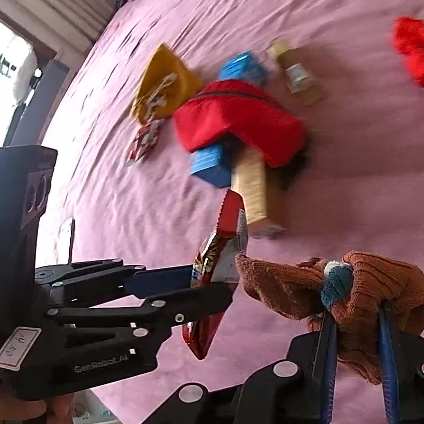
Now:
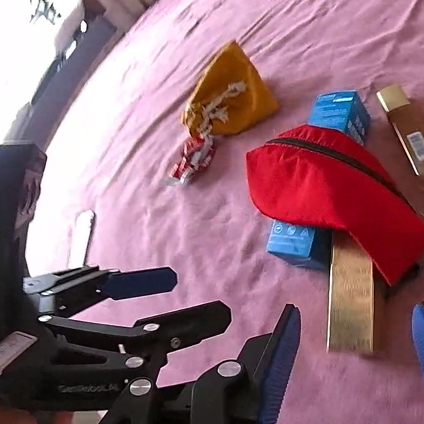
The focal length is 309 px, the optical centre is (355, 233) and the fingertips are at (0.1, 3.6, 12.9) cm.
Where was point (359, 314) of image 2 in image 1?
[253, 194]
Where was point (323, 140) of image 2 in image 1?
[223, 87]
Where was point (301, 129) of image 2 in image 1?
[210, 86]
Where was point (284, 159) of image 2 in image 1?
[196, 106]
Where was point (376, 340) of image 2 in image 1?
[271, 214]
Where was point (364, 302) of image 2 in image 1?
[256, 184]
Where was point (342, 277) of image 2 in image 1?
[241, 172]
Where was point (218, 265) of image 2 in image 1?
[167, 210]
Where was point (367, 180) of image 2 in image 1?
[253, 101]
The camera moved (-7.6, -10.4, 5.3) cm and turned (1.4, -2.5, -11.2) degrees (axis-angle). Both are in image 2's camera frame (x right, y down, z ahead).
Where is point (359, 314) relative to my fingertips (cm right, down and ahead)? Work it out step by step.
In image 1: (253, 194)
Lens distortion: small
With the camera's turn undone = (253, 194) rotated by (-1.4, 2.5, 11.2) degrees = (277, 185)
Parallax in y = 185 - 314 = -129 px
Pixels from centre = 185 - 233 = -48 px
Depth = (focal length × move down - pixels from centre × move ahead) / parallax = (309 × (-10.4) - (-48) × 5.3) / (-129) = (-3213.6 - (-254.4)) / (-129) = -2959.2 / (-129) = 22.9 cm
Right of the camera ≈ 0.3 cm
Down from the camera ≈ 6.2 cm
From the fingertips = (right, down, depth) - fingertips = (0.3, 6.2, 22.9) - (0.1, 3.6, 12.9) = (0.2, 2.6, 10.0) cm
Between the fingers? no
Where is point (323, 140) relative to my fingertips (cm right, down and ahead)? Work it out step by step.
In image 1: (223, 87)
Lens distortion: too large to triangulate
Depth ≈ 26.4 cm
Right of the camera ≈ -2.8 cm
Down from the camera ≈ -8.2 cm
From the fingertips = (right, down, depth) - fingertips = (-2.8, -8.2, 26.4) - (0.1, 3.6, 12.9) = (-2.9, -11.8, 13.5) cm
Between the fingers? no
